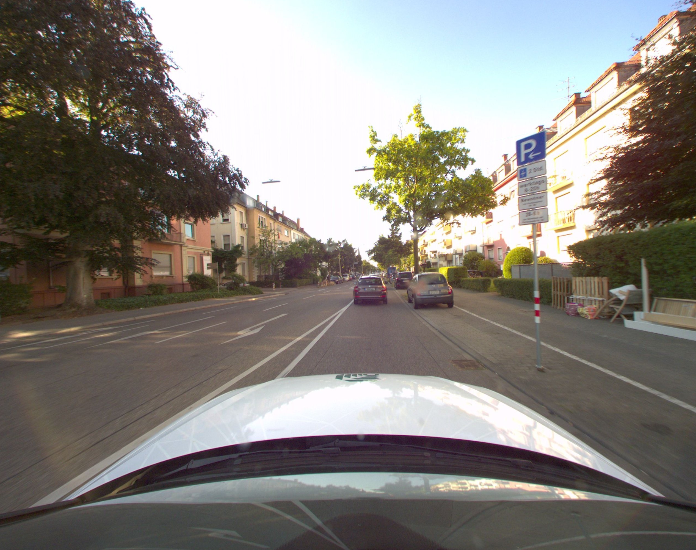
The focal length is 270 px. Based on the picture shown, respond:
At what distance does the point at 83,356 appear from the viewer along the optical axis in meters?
6.06

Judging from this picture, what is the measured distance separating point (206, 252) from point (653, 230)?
33527mm

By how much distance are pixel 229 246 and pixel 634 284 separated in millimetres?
38941

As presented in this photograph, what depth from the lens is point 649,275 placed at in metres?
6.16

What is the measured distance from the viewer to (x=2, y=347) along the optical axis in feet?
26.3

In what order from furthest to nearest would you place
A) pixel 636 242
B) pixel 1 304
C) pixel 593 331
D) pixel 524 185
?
1. pixel 1 304
2. pixel 636 242
3. pixel 593 331
4. pixel 524 185

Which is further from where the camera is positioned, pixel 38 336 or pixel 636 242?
pixel 38 336

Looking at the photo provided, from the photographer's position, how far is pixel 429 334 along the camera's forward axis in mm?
6713

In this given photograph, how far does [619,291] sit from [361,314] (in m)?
7.37

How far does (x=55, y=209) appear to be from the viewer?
10814 millimetres

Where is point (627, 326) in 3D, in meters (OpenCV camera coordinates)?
(6.65, 1.22, 6.21)

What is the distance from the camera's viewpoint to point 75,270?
560 inches

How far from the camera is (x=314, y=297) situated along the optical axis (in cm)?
1909

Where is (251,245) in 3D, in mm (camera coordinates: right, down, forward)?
(-14289, -4268, 39783)

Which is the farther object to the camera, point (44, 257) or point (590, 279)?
point (44, 257)

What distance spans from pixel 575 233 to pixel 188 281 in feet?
100

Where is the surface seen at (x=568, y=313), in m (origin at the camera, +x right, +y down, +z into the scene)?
(6.74, 1.15, 8.00)

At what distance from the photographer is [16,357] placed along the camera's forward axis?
6.54 m

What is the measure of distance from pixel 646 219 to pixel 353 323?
970cm

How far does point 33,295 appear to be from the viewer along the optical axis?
13.3 metres

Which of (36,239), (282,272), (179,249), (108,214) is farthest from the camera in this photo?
(282,272)

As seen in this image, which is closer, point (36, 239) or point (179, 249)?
point (36, 239)

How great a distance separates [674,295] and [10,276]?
28155 mm
